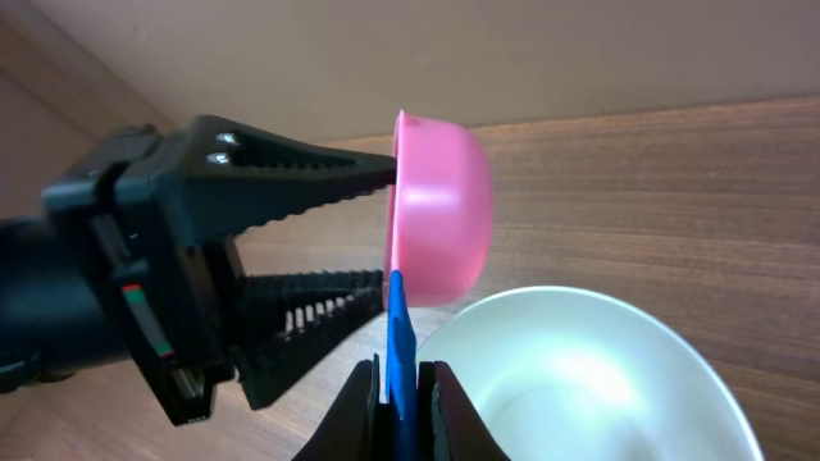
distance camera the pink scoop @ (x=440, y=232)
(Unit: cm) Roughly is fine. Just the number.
13
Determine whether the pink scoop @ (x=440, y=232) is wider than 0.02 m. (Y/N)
Y
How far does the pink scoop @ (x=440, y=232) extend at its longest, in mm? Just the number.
61
